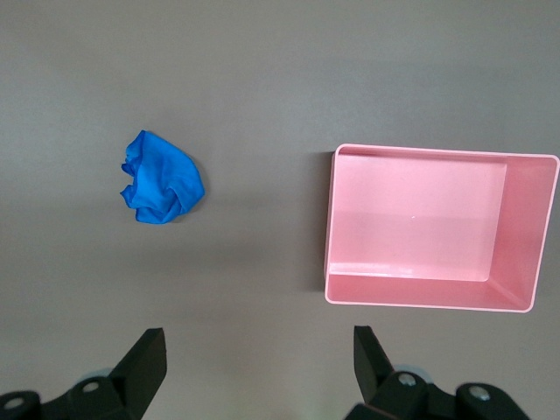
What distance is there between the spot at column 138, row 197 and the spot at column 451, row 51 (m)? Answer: 0.559 metres
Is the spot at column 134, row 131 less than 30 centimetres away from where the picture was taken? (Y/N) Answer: N
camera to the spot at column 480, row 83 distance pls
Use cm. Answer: 55.1 centimetres
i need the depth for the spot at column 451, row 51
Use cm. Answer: 54.3 centimetres
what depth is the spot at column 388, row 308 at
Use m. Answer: 0.626 metres
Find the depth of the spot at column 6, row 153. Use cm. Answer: 58.5 centimetres
